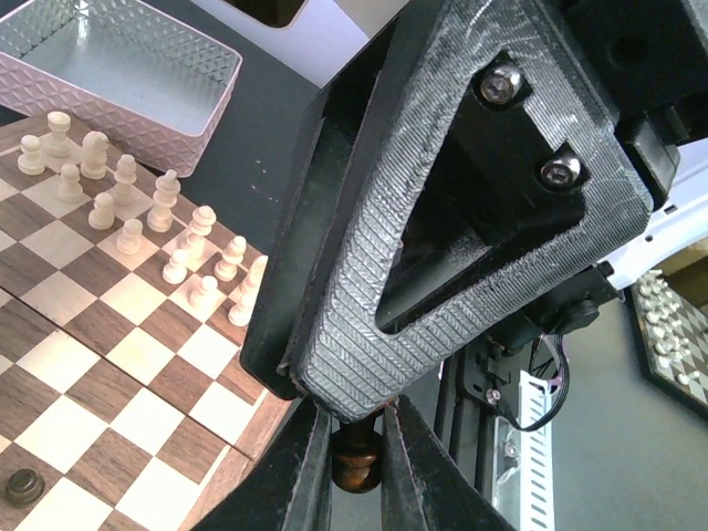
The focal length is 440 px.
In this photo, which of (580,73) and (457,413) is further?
(457,413)

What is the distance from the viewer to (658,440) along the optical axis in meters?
0.530

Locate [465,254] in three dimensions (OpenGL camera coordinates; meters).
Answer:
(0.031, 0.004, -0.123)

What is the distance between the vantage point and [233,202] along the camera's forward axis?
1.364 ft

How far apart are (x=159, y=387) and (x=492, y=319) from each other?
24.4 cm

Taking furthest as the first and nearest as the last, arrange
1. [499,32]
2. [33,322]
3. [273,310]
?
[33,322] → [273,310] → [499,32]

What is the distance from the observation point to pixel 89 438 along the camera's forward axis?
234mm

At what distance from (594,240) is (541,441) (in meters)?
0.410

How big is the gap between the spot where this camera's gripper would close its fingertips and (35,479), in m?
0.188

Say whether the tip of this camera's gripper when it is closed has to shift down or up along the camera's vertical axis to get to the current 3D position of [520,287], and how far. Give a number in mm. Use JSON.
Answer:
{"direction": "up", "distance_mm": 30}

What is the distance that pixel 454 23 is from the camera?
0.229ft

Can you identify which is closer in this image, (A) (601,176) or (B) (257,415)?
(A) (601,176)

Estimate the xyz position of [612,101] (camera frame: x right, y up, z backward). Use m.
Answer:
(0.050, 0.033, -0.084)

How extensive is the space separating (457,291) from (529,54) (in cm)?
4.3

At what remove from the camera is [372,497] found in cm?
31.7

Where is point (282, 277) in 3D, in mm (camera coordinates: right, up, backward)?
(-16, -2, -95)

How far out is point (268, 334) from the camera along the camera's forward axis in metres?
0.092

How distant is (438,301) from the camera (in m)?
0.079

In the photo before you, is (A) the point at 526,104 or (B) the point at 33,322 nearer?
(A) the point at 526,104

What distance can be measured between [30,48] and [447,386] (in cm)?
49.0

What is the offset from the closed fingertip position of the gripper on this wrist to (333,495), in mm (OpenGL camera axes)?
(-16, -126, -208)

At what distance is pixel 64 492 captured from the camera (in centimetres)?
21.6

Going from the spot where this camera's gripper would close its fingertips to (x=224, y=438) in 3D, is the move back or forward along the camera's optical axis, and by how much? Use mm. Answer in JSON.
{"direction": "forward", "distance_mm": 171}

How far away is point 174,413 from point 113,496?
51 millimetres

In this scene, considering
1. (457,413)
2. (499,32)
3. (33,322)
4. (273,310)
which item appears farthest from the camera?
(457,413)

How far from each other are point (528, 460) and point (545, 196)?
39.3 cm

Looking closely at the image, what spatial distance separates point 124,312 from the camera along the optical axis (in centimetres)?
28.2
